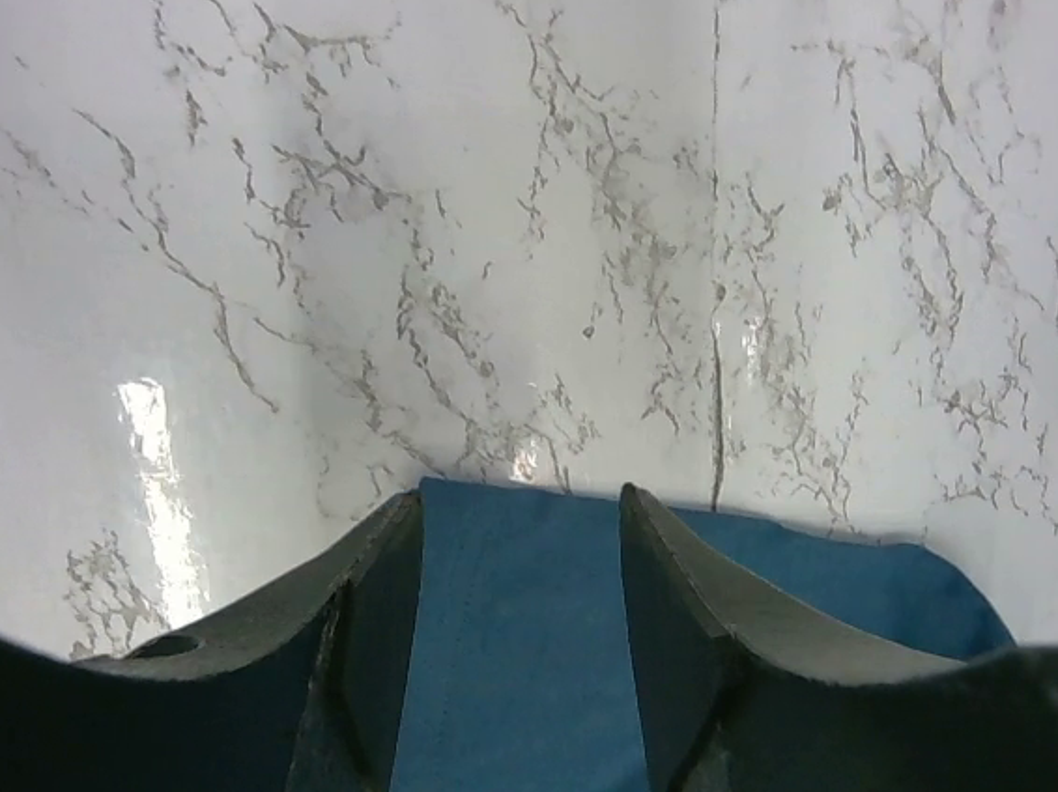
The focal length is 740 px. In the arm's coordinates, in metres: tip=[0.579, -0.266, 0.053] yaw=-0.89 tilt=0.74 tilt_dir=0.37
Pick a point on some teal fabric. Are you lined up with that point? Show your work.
Teal fabric: at (522, 759)
Going straight down, the gripper lands at: (482, 467)
Offset right in the picture ≈ 0.011 m
Offset up in the picture ≈ -0.087 m
Picture right, in the arm's axes = (cos(yaw), sin(yaw)) = (cos(-0.89), sin(-0.89)) = (0.629, -0.777)
Picture up, in the arm's axes = (-sin(yaw), cos(yaw)) = (0.777, 0.629)
Move = offset right × picture right + offset up × picture up = 0.011 × (0.629, -0.777) + (-0.087) × (0.777, 0.629) = (-0.061, -0.063) m
Goal = tip + move = (0.579, -0.266) + (-0.061, -0.063) = (0.518, -0.329) m
Distance to move = √((-0.061)² + (-0.063)²) = 0.088 m
Lined up (within 0.02 m)? 0.088 ≥ 0.02, so no
